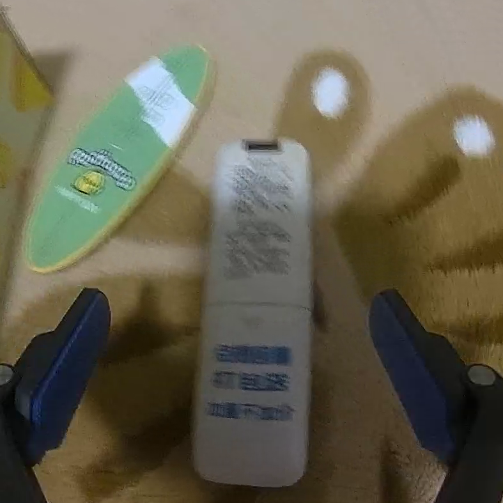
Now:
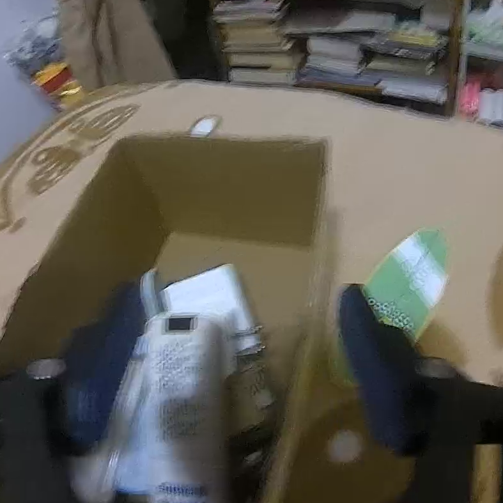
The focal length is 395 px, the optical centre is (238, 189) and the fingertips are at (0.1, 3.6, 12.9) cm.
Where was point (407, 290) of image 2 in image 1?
[135, 127]
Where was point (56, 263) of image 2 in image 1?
out of view
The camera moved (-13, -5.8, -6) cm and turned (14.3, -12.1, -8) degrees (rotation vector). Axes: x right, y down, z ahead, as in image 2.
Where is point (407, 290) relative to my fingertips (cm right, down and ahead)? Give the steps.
Same point in image 1: (135, 127)
Lens distortion: too large to triangulate
Estimated depth ≈ 25.8 cm
Right of the camera ≈ 12.1 cm
Down from the camera ≈ 7.2 cm
Offset = (right, down, depth) − fingertips = (12.1, 7.2, 25.8) − (0.1, 3.6, 12.9) = (12.0, 3.6, 12.9) cm
Would the fingertips close on that exact spot? no
